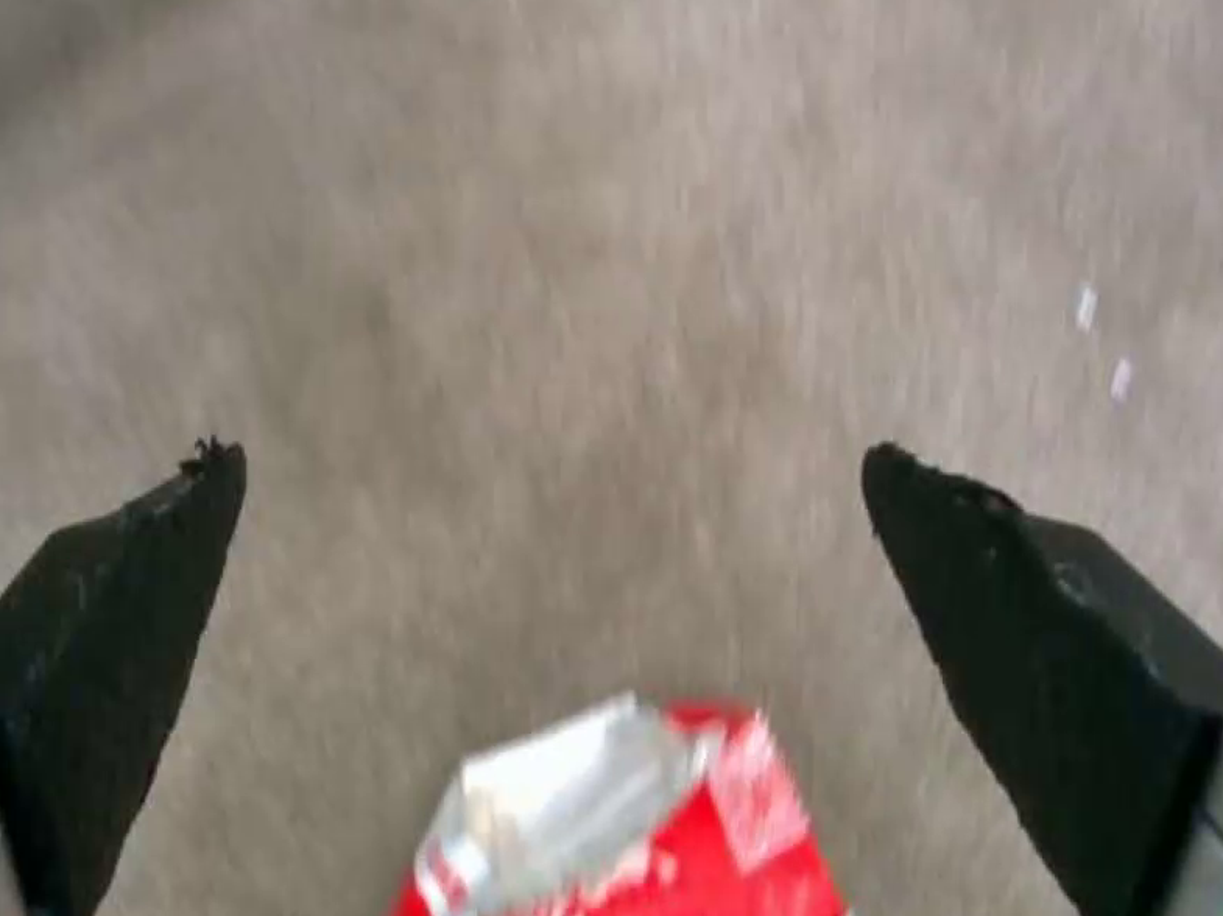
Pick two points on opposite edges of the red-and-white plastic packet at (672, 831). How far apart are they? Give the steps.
Physical size ≈ 13.2 cm
Edge pixels: (429, 831), (810, 831)
Size in pixels = 810 - 429 = 381 px
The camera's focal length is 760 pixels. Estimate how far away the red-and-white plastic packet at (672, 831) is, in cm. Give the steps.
Depth = focal length × physical size / size in pixels = 760 × 13.2 / 381 = 26.3 cm
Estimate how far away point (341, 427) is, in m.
0.324
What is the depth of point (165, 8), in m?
0.403
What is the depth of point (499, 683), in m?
0.292
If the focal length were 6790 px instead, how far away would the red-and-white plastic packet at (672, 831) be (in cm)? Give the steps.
Depth = focal length × physical size / size in pixels = 6790 × 13.2 / 381 = 235.2 cm
